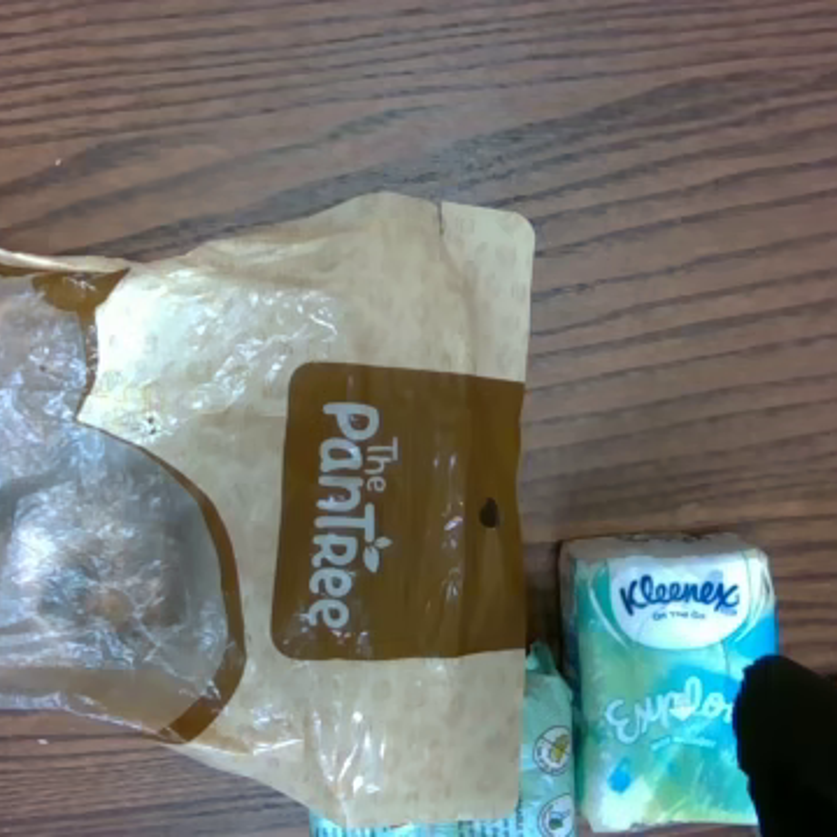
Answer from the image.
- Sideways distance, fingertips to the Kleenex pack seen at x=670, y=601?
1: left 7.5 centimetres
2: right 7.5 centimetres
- 2
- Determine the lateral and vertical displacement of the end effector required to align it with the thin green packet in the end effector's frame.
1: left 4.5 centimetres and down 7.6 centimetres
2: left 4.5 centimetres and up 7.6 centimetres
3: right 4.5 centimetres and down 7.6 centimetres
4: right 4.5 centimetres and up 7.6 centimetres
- 3
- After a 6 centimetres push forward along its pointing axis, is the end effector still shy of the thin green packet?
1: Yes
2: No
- 1
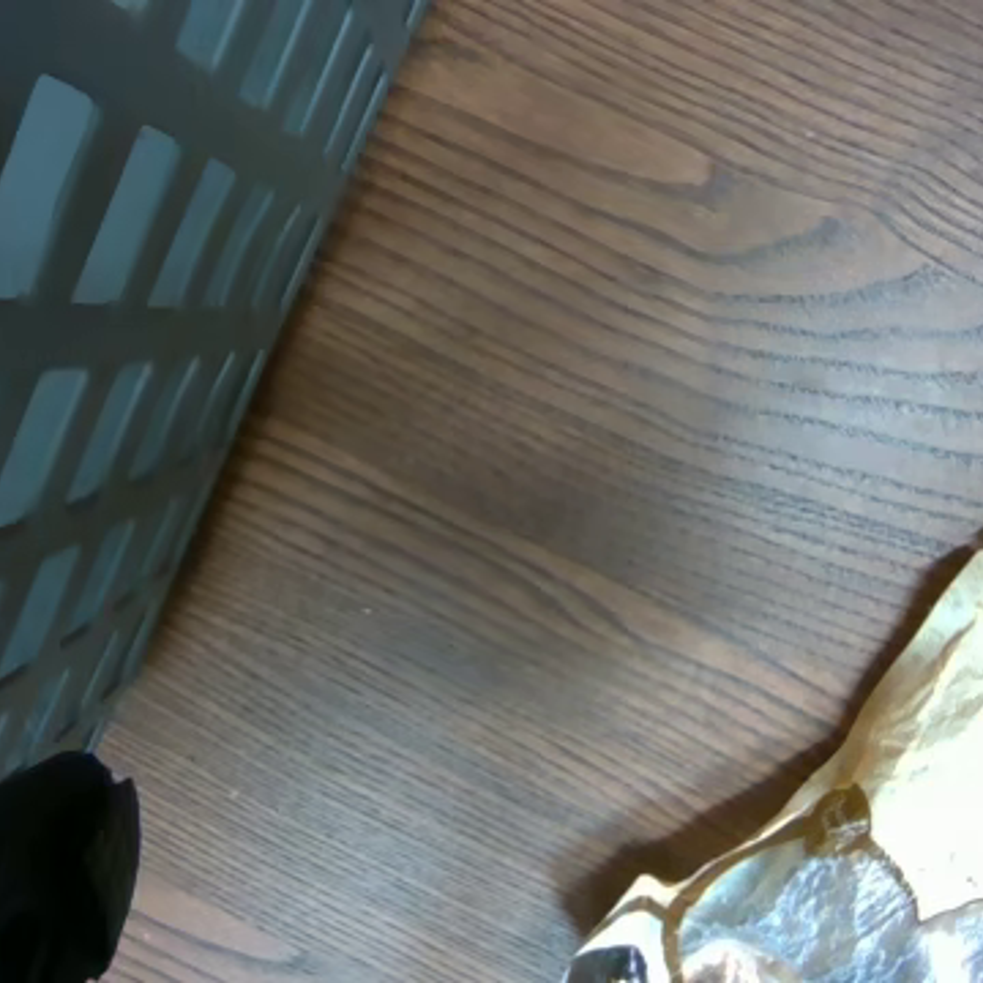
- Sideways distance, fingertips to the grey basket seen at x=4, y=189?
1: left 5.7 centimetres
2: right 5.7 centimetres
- 1
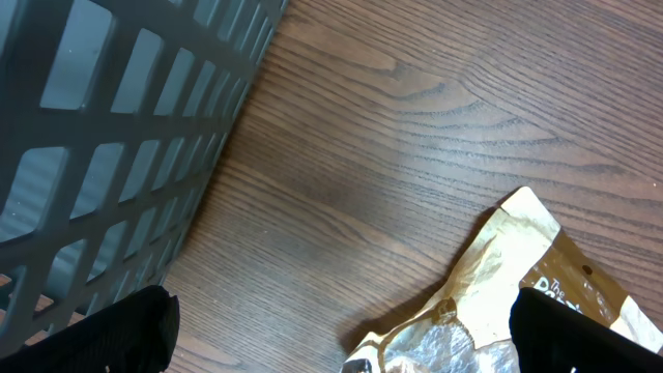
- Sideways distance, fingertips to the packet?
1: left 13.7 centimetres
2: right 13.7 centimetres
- 2
